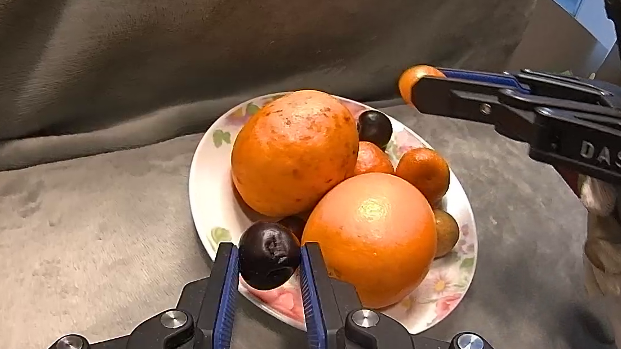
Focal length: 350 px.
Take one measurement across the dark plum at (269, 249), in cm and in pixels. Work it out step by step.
Physical span ≈ 2.5 cm
Edge pixels: (269, 222), (269, 290)
Span in pixels = 290 - 222 = 68 px
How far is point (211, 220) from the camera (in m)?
0.167
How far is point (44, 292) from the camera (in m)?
0.140
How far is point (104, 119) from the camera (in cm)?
22.0
